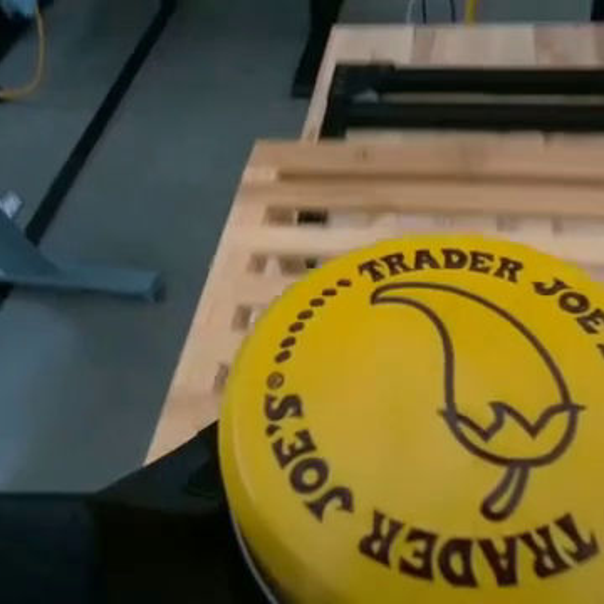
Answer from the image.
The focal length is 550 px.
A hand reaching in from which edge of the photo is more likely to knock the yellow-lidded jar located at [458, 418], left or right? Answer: right
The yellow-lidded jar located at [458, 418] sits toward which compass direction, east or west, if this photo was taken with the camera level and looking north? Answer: east
